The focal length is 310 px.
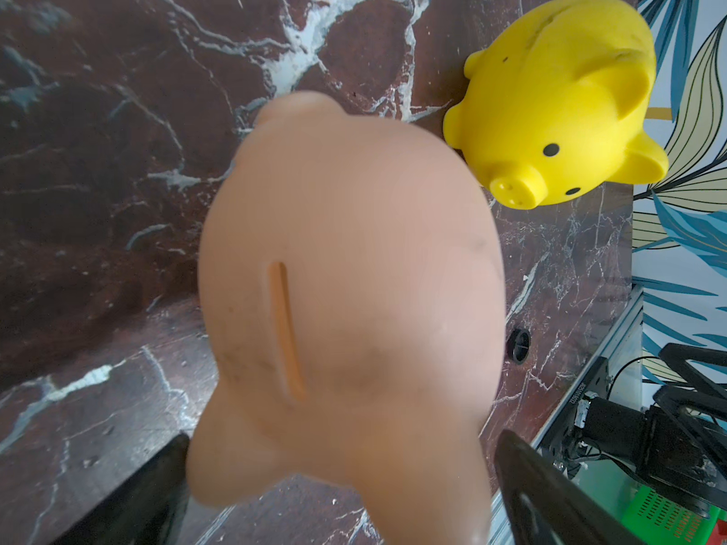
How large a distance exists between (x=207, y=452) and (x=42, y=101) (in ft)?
0.411

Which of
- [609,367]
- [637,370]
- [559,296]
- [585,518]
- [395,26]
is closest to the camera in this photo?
[585,518]

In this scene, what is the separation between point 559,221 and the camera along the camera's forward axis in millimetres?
368

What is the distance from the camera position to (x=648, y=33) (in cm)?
17.6

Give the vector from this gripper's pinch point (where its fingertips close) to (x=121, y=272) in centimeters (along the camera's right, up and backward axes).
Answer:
(-9.3, 5.0, -2.3)

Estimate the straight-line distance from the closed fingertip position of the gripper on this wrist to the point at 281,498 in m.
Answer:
0.118

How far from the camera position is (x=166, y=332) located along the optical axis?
0.131m

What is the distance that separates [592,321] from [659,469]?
0.180 m

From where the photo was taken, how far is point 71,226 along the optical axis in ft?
0.352

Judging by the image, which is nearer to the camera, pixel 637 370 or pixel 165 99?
pixel 165 99

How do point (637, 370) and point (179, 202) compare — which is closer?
point (179, 202)

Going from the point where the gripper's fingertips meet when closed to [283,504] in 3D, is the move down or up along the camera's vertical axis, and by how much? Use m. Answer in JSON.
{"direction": "down", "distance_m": 0.078}

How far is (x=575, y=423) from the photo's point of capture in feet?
1.415

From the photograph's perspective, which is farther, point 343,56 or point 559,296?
point 559,296

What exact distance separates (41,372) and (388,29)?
23.6 centimetres

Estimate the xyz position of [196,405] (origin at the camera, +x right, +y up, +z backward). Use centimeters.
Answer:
(-8.0, -6.0, -14.2)

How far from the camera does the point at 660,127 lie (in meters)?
0.524

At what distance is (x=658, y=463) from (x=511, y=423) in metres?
0.166

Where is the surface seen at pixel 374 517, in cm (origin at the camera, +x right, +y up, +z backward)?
(0.2, -5.5, -7.4)

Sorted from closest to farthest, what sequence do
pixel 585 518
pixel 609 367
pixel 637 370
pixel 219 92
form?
1. pixel 585 518
2. pixel 219 92
3. pixel 609 367
4. pixel 637 370

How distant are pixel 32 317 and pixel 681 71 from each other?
766mm

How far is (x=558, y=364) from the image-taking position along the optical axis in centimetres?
41.0

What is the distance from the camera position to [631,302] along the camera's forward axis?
59.1 centimetres

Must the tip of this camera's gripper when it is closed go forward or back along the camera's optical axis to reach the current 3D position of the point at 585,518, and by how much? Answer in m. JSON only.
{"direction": "back", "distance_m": 0.030}

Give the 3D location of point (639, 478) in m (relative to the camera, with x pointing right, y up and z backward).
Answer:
(0.316, -0.222, -0.374)

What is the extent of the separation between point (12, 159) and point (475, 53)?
0.272 metres

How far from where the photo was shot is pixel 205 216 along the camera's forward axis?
0.443 feet
